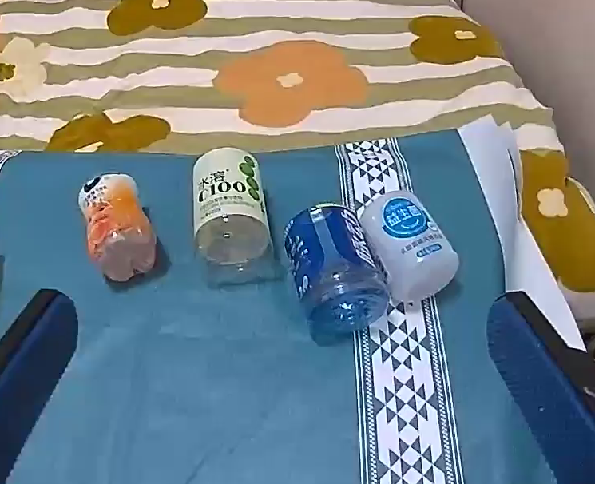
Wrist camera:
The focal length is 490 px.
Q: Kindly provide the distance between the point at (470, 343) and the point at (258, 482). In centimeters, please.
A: Approximately 19.3 cm.
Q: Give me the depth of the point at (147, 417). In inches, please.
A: Around 13.3 in.
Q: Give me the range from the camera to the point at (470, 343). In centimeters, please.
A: Maybe 37.4 cm.
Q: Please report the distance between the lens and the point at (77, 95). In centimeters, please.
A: Estimated at 91.0 cm.
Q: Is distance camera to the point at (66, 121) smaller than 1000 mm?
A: yes
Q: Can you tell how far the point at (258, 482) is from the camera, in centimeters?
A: Roughly 31.0 cm from the viewpoint.
